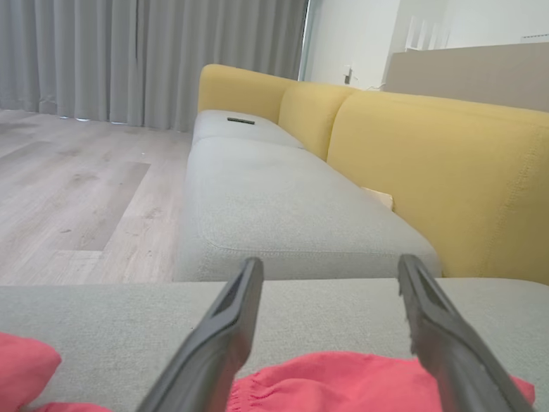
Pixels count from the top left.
Estimate the real-world distance between the garment at (335, 405) and the yellow backrest at (462, 172).
28.5 inches
How far from pixel (75, 202) is pixel (454, 25)?
77.8 inches
Which one is closer to the lens, the garment at (335, 405) or the yellow backrest at (462, 172), in this image?
the garment
distance from camera to pixel (143, 92)?
136.2 inches
